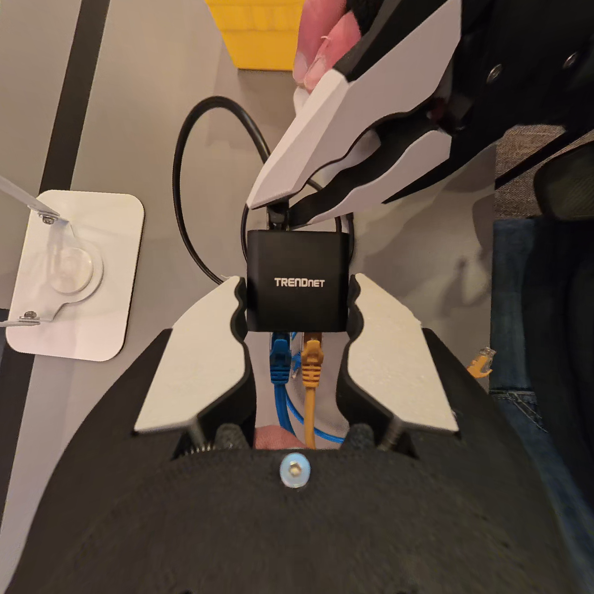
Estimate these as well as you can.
**Question:** does the switch at pixel (297,282) sit closer to the lens than the spot at (135,39) does
True or false?
**Answer:** True

**Question:** Could you estimate how far the grey table at pixel (144,96) is from the camera?
**Answer:** Judging by eye, the grey table at pixel (144,96) is 362 millimetres from the camera.

**Question:** closest to cam between the spot at (447,398) and the spot at (156,81)?
**Answer:** Checking the spot at (447,398) against the spot at (156,81), the one with less depth is the spot at (447,398).

**Question:** How far away does the spot at (43,296) sit from the point where this was shot?
**Answer:** The camera depth at the spot at (43,296) is 335 millimetres.

